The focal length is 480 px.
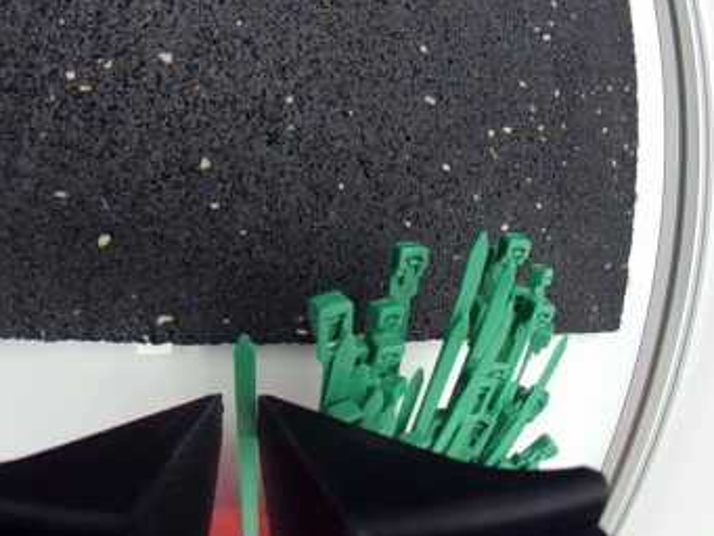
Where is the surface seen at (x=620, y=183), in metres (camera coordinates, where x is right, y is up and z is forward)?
(0.186, 0.057, 0.290)

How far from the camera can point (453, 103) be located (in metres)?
0.213

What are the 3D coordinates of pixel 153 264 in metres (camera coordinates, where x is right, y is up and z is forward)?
(-0.074, 0.001, 0.162)

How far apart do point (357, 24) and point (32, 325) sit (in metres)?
0.179

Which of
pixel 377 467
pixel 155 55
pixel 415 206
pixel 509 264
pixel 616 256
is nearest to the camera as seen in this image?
pixel 377 467

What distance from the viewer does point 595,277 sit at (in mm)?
288

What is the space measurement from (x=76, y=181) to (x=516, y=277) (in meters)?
0.215

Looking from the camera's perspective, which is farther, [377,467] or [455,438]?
[455,438]

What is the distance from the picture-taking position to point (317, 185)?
0.614ft

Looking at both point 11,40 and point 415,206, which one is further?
point 415,206

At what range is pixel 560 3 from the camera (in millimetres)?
243

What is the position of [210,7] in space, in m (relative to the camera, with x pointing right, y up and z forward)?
(-0.050, 0.100, 0.156)

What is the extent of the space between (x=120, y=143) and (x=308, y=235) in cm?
8.1

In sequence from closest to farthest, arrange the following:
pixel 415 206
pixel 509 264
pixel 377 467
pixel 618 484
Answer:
pixel 377 467 < pixel 509 264 < pixel 415 206 < pixel 618 484

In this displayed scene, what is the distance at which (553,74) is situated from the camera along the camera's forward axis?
0.244 m

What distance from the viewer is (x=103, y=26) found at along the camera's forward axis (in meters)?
0.138

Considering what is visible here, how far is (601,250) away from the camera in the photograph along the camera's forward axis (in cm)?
28.7

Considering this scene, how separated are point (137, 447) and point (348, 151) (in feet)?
0.505

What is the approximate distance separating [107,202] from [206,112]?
49mm

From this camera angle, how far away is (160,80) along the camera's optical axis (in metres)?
0.152

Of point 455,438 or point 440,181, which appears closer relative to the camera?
point 455,438

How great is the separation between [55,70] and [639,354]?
45.8 centimetres

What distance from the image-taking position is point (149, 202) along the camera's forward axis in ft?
0.518
